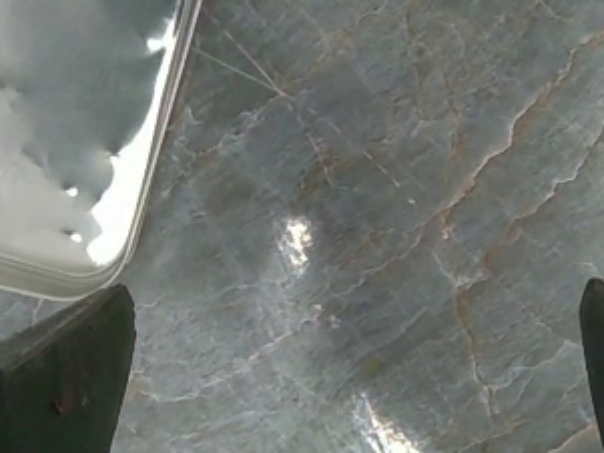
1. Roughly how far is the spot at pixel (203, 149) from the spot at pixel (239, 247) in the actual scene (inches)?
Roughly 1.3 inches.
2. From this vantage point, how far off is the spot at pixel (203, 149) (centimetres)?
The depth is 24.2 centimetres.
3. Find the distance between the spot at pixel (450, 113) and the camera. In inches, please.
Close to 9.2 inches.
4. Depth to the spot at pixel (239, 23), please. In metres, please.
That's 0.235 metres.
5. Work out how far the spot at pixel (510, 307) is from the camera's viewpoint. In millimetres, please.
240 millimetres from the camera.
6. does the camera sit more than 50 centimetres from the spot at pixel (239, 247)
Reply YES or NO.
NO
